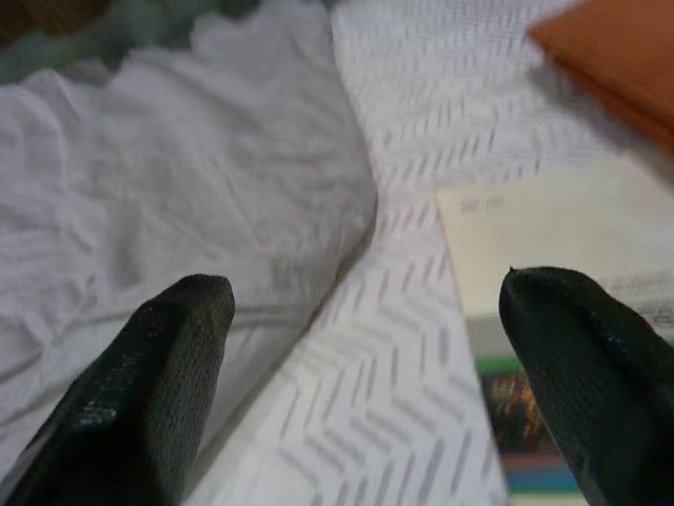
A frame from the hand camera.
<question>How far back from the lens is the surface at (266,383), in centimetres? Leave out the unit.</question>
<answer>33</answer>
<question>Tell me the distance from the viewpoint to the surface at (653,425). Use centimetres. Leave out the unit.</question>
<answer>6</answer>
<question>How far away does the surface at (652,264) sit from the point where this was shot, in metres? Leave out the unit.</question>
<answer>0.31</answer>
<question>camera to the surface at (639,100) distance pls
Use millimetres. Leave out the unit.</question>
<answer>341</answer>
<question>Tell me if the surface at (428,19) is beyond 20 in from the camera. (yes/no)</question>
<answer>Yes</answer>
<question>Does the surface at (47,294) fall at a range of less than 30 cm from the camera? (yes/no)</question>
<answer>No</answer>
